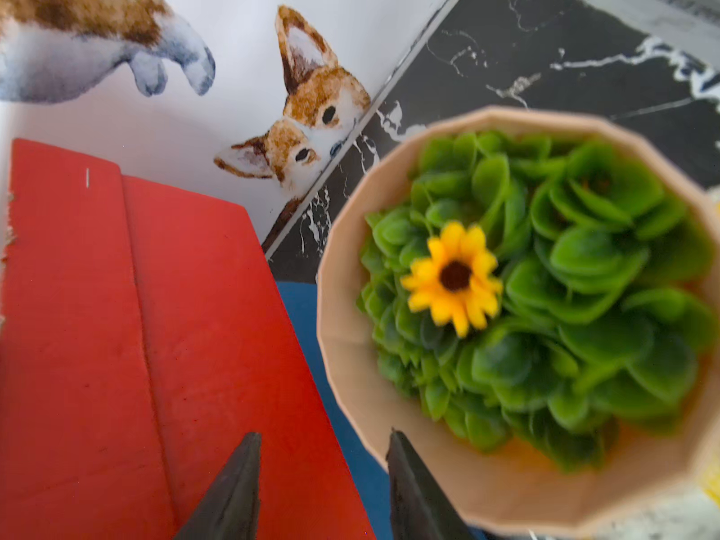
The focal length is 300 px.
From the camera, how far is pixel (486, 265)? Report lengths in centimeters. 10.5 centimeters
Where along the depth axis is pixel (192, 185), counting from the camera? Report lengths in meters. 0.293 meters
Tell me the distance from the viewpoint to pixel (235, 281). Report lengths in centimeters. 19.0 centimeters
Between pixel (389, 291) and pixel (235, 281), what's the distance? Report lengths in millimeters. 108 millimeters
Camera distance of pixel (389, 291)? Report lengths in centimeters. 14.0 centimeters
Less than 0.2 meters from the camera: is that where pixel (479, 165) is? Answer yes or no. yes
